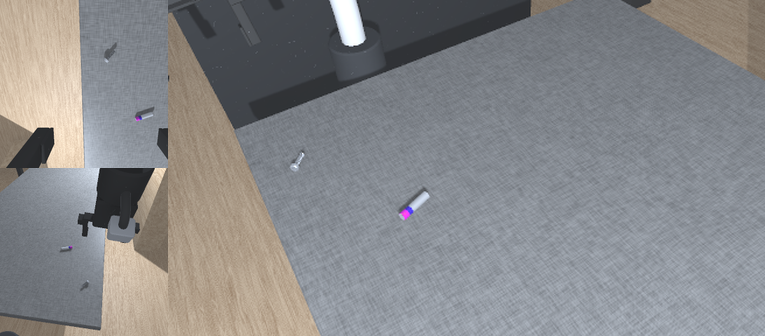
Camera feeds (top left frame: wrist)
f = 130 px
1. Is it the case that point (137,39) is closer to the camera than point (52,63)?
yes
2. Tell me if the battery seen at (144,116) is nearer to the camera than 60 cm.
yes
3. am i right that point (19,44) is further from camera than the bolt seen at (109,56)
yes
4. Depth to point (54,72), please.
113 cm or so.
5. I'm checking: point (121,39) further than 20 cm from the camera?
yes
